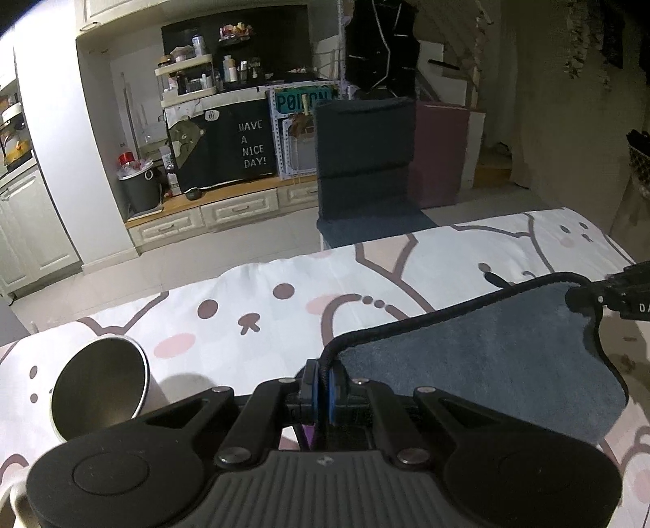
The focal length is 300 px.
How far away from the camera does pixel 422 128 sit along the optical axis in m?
1.520

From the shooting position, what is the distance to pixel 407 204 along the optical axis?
1114 mm

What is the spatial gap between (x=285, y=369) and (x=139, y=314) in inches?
7.93

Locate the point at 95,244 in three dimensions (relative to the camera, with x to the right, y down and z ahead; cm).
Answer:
(-149.5, -34.2, 155.4)

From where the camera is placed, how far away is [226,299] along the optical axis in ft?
1.100

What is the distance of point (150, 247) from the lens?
173.9 centimetres

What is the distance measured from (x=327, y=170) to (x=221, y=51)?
3.972 ft

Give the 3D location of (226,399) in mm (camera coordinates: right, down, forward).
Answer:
(-31, 32, 89)

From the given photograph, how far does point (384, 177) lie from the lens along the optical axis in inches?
39.99

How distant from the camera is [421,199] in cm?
189.9

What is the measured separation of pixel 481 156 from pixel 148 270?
2816 millimetres

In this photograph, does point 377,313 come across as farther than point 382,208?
No

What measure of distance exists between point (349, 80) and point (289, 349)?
5.574ft

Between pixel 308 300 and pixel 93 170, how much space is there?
1.758 metres

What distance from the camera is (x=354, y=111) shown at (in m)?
0.802

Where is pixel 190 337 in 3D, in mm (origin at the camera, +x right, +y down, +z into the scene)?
(-141, 43, 297)

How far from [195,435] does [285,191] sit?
188.7cm

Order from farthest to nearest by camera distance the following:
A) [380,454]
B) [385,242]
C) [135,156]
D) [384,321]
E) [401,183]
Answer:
[135,156] > [401,183] > [385,242] > [384,321] > [380,454]

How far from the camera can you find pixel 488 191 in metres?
2.221

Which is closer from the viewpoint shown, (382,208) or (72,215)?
(382,208)

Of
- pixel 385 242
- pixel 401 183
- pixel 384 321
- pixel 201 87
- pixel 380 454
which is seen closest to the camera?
pixel 380 454

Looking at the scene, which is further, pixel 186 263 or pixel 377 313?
pixel 186 263

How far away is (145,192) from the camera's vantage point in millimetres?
1554
